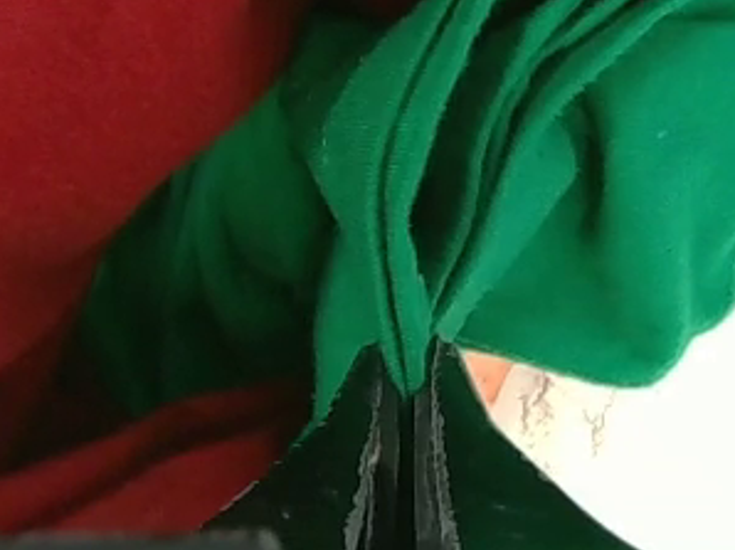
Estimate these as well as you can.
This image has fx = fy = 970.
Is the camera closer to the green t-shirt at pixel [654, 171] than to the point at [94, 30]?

no

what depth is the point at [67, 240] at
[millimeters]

113 mm

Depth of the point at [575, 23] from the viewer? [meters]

0.131 m

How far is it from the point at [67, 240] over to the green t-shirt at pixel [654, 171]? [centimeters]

8.9 cm

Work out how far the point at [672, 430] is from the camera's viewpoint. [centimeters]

31.1 cm

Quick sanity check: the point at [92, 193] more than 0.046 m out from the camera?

yes

